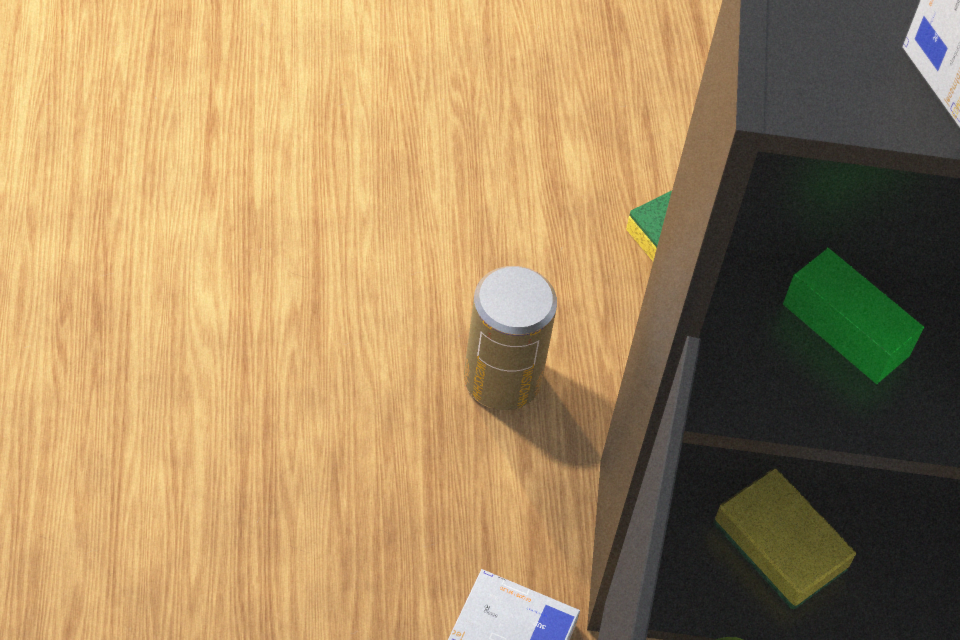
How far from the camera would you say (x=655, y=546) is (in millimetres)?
977

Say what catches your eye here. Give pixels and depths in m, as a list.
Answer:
- sponge [784, 538]: 1.443 m

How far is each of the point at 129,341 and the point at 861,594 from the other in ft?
2.08

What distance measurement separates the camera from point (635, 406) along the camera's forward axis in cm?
128.0

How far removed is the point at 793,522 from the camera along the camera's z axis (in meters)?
1.45

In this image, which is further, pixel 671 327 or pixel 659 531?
pixel 671 327

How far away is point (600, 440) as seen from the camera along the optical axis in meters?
1.53

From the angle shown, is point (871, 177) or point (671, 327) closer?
point (671, 327)

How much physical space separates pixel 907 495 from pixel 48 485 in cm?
69.3

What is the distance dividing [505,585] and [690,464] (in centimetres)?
19.6

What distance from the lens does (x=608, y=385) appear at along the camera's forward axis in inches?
61.52

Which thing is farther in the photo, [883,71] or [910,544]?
[910,544]

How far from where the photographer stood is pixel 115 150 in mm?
1663

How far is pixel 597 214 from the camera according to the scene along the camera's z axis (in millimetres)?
1665

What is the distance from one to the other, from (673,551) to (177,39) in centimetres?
68.6

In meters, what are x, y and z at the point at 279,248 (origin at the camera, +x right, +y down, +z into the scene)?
(-0.175, -0.062, 1.616)

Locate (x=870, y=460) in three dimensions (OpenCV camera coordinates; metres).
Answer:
(0.250, 0.090, 1.186)

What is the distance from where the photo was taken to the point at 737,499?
4.788 feet
